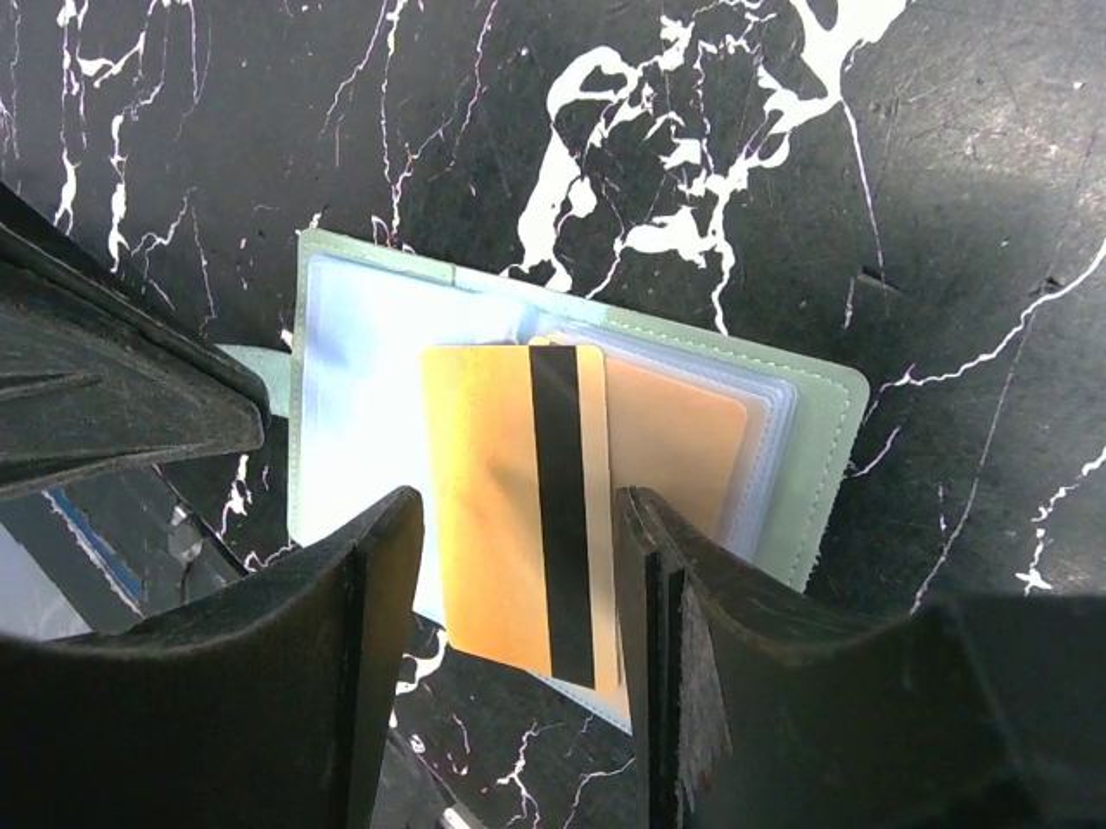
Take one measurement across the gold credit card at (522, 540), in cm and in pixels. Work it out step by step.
Real size ~ 8.5 cm
Opposite edges: (512, 345), (529, 669)
Apparent size = sqrt((529 - 512)**2 + (669 - 345)**2) = 324 px
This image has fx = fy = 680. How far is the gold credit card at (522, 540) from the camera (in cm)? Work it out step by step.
Distance from the camera = focal length * real size / apparent size = 680 * 8.5 / 324 = 17.8 cm
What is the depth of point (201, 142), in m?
0.22
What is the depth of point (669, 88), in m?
0.14
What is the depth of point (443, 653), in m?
0.21
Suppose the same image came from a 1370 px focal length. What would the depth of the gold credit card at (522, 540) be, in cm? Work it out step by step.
Distance from the camera = focal length * real size / apparent size = 1370 * 8.5 / 324 = 35.9 cm
